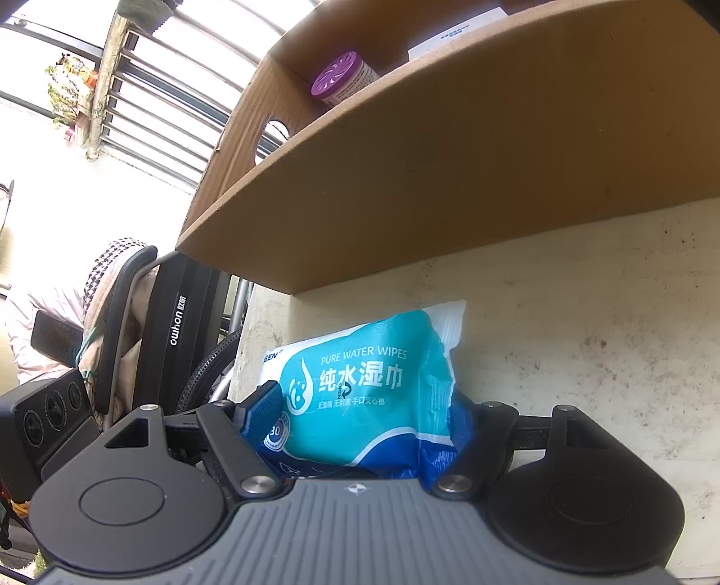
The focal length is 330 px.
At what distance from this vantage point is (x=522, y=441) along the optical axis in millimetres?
79

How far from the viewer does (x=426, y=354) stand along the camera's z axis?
0.12 m

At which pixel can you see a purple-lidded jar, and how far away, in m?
(335, 78), 0.261 m

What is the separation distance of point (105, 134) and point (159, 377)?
49.05 inches

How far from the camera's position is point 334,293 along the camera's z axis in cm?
26.1

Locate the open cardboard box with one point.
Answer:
[450,179]

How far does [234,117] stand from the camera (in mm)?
258

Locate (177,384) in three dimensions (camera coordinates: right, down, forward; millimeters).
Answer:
(-303, 129, 503)

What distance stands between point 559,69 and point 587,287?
0.10 m

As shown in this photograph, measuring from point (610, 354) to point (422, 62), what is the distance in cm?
13.6

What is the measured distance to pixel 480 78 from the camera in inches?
3.05

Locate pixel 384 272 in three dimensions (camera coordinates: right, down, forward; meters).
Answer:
(0.019, -0.025, 0.228)

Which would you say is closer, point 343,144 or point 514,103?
point 514,103

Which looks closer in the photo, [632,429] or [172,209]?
[632,429]

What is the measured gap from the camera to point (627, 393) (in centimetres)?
10.5

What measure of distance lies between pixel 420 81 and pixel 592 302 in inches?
4.69

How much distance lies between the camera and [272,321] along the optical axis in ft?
1.04

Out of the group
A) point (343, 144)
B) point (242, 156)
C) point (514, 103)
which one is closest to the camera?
point (514, 103)

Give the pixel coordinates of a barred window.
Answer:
(149, 104)

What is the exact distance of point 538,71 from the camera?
0.07 meters
